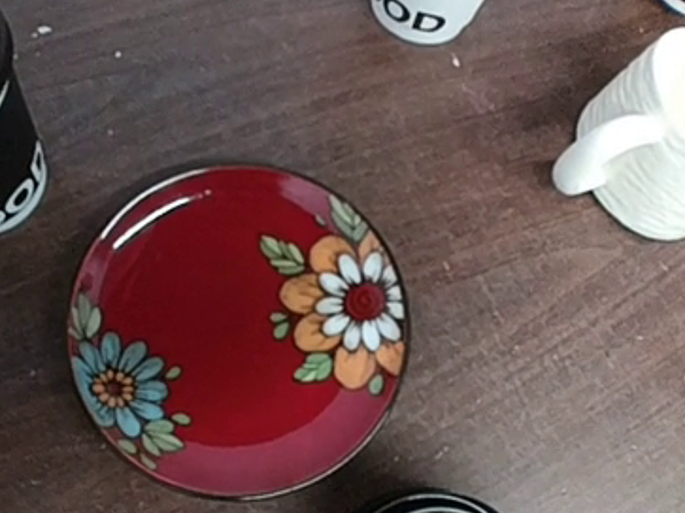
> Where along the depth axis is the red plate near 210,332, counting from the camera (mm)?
290 millimeters
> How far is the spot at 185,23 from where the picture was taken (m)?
0.356 meters
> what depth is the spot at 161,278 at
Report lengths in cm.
29.4 centimeters
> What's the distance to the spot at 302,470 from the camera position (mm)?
264 millimeters
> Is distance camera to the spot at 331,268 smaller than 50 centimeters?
Yes
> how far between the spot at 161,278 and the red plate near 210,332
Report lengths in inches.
1.4 inches
